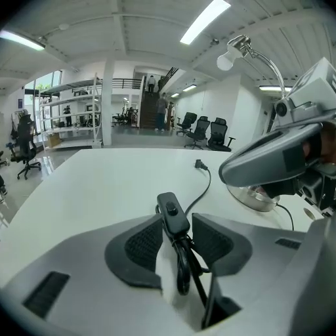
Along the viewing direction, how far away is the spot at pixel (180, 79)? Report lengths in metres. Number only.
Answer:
3.30
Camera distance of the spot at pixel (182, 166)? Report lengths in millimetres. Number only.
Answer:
312
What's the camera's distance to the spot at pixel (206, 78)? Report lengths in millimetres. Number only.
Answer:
2920
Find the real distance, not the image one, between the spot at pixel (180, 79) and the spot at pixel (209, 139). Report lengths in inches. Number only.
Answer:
124
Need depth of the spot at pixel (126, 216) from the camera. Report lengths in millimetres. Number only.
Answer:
144
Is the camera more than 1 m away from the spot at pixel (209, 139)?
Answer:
Yes
